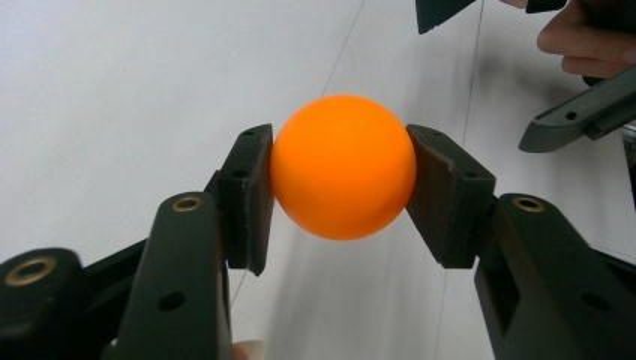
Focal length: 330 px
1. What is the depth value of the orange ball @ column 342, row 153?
7.0 centimeters
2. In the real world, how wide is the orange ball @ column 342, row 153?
3.5 centimeters
